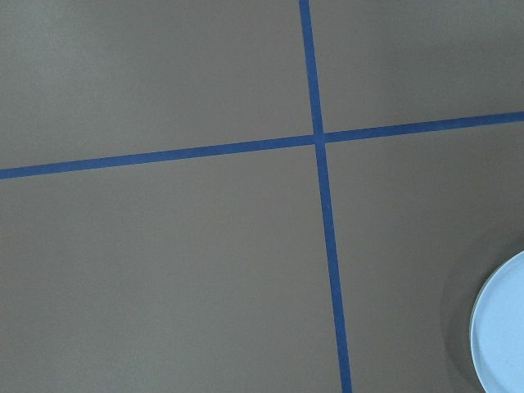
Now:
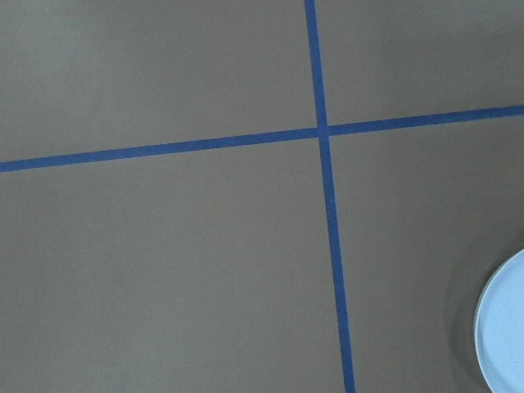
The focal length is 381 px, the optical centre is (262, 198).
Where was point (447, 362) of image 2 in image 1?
[441, 364]
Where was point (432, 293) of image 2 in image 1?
[431, 294]
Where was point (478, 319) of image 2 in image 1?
[475, 323]
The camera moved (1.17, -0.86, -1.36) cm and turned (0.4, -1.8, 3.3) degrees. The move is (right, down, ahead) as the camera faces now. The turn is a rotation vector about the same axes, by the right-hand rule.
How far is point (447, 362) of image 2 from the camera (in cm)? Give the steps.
Same point in image 1: (441, 364)
Lens distortion: small
Corrected for the turn = (441, 364) rotated by (-0.4, 1.8, -3.3) degrees = (466, 359)
Disparity in x = 466 - 447 = 19 px
Pixels from centre = 466 - 262 = 204 px
Depth = (focal length * move right - pixels from centre * move ahead) / disparity = (381 * 1.17 - 204 * (-1.36)) / 19 = (445.77 - (-277.44)) / 19 = 723.21 / 19 = 38.1 cm
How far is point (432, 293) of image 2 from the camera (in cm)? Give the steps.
Same point in image 1: (431, 294)
Lens distortion: small
Corrected for the turn = (431, 294) rotated by (-0.4, 1.8, -3.3) degrees = (451, 288)
Disparity in x = 451 - 432 = 19 px
Pixels from centre = 451 - 262 = 189 px
Depth = (focal length * move right - pixels from centre * move ahead) / disparity = (381 * 1.17 - 189 * (-1.36)) / 19 = (445.77 - (-257.04)) / 19 = 702.81 / 19 = 37.0 cm
